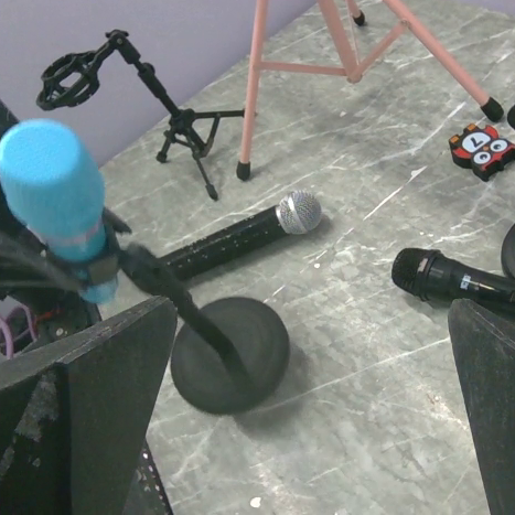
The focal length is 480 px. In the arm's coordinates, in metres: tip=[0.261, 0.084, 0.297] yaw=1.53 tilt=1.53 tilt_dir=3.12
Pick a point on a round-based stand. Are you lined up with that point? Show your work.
Round-based stand: pixel (245, 319)
Spot straight below the gripper: (456, 489)
Offset right in the image: about -0.169 m
Offset up in the image: about 0.150 m
Image right, in the arm's axes = (cos(yaw), sin(yaw)) = (cos(1.53), sin(1.53)) = (0.041, 0.999)
Image up, in the arm's axes = (-sin(yaw), cos(yaw)) = (-0.999, 0.041)
Move = offset right * image right + offset up * image up = -0.169 * (0.041, 0.999) + 0.150 * (-0.999, 0.041) = (-0.157, -0.163) m
Goal = tip + move = (0.261, 0.084) + (-0.157, -0.163) = (0.104, -0.079) m
Distance to move = sqrt((-0.157)^2 + (-0.163)^2) = 0.226 m
Lined up (within 0.02 m)? 0.226 >= 0.02, so no
